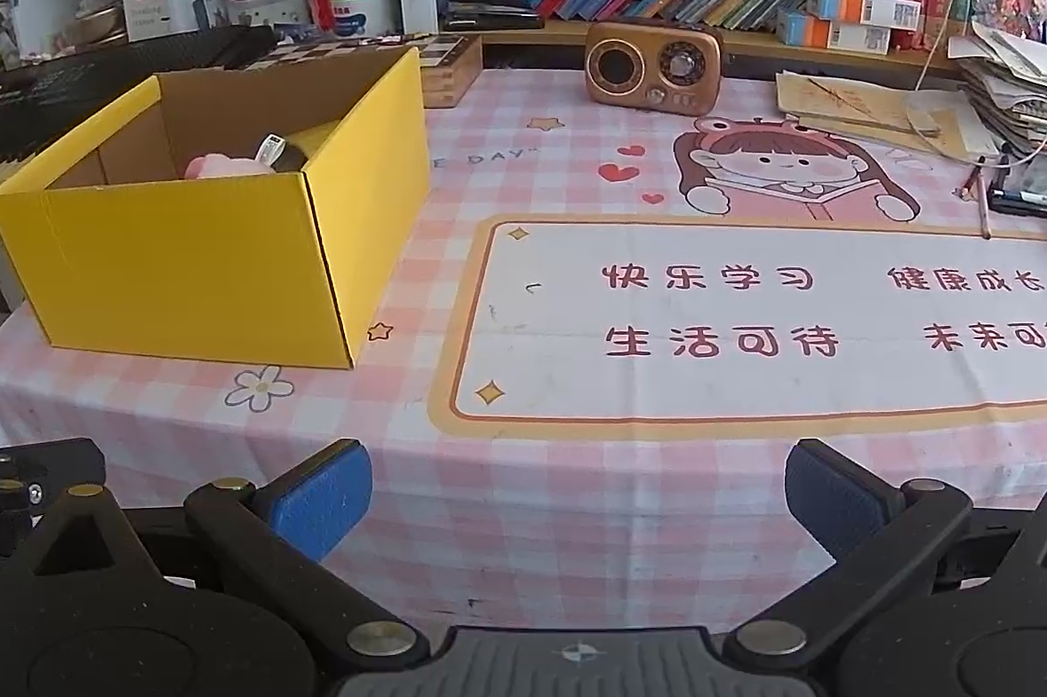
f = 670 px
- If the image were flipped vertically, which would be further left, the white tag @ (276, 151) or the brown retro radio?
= the white tag
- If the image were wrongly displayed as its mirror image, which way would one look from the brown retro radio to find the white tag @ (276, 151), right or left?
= right
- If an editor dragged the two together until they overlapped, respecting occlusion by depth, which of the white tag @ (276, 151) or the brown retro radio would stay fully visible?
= the white tag
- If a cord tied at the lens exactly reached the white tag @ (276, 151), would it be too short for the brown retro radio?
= yes
